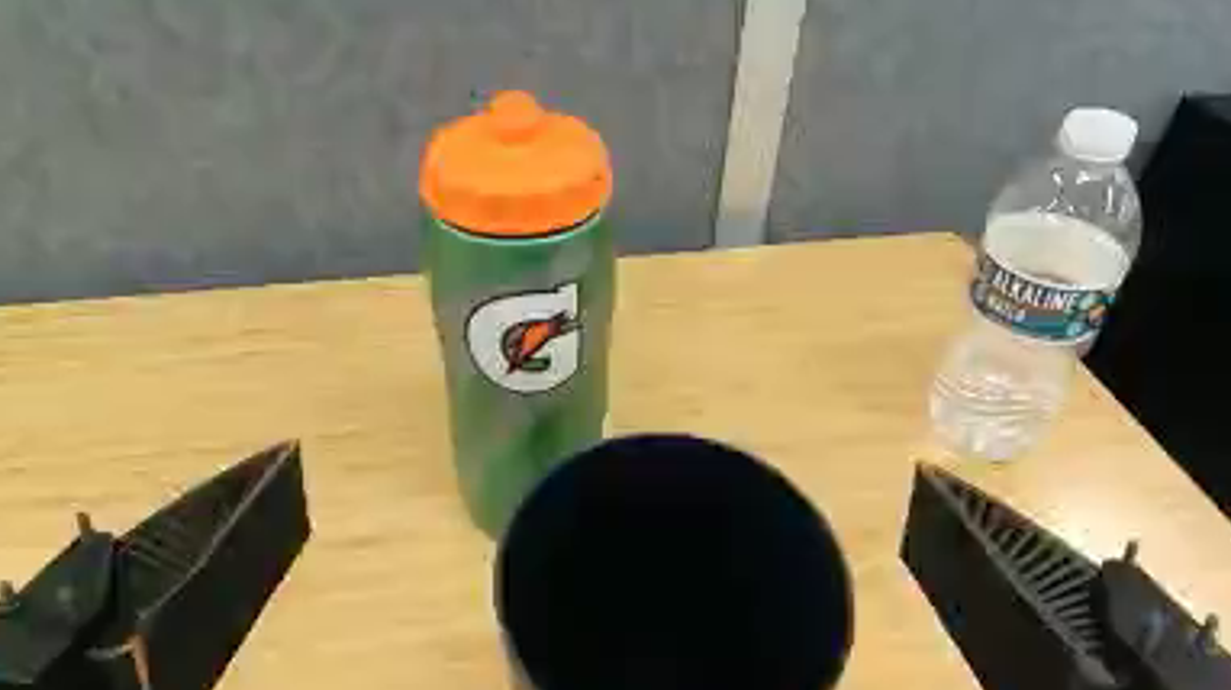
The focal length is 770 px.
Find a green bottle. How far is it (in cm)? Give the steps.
Pixel: (520, 262)
Edge pixels: (432, 315), (609, 308)
Size in the image = √((609 − 432)² + (315 − 308)²) = 177 px
Physical size ≈ 7.0 cm
Distance from the camera = focal length × physical size ÷ size in the image = 770 × 7.0 ÷ 177 = 30.5 cm
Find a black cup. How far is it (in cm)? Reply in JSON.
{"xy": [671, 578], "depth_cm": 25.9}
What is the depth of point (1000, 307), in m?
0.381
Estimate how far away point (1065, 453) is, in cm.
44.4
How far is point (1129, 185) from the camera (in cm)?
34.8
